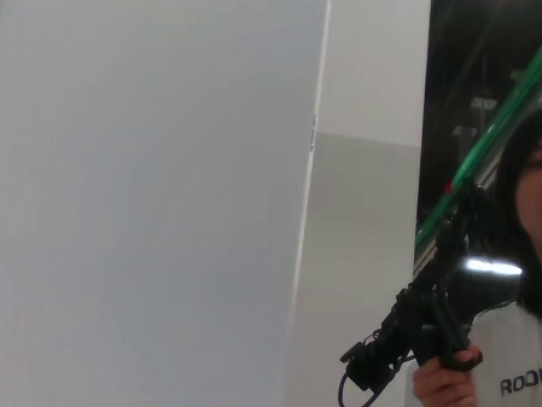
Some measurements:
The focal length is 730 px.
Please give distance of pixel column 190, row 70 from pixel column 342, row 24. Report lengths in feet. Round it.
approx. 4 ft

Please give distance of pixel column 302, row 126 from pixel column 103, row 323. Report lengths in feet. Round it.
approx. 1 ft

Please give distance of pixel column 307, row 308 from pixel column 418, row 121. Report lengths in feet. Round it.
approx. 2 ft

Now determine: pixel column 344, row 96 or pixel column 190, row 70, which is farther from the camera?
pixel column 344, row 96

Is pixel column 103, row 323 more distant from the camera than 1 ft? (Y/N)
Y

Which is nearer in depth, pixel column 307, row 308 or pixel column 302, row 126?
pixel column 302, row 126

